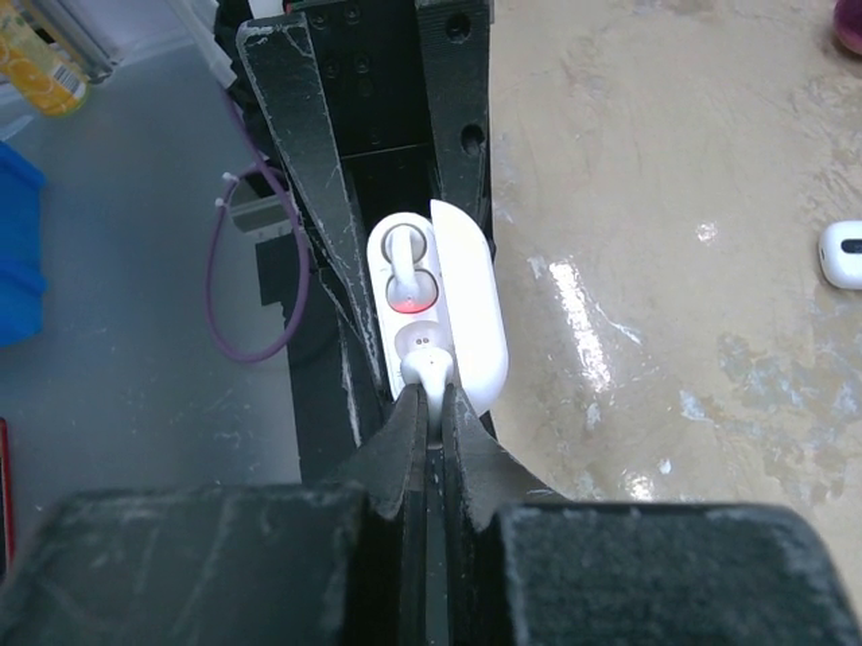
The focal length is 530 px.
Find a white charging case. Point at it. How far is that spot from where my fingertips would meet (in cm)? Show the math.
Where the fingertips would meet: at (436, 395), depth ≈ 14.9 cm
White charging case: at (839, 249), depth ≈ 37.8 cm
Ahead = object depth − fingertip depth = 37.8 − 14.9 = 22.9 cm
Right of the fingertips ≈ 28.9 cm
Down from the fingertips ≈ -7.7 cm
Total distance = √(ahead² + right² + down²) = √(22.9² + 28.9² + (-7.7)²) = 37.7 cm
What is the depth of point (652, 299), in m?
0.41
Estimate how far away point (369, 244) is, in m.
0.17
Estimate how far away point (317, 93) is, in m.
0.16
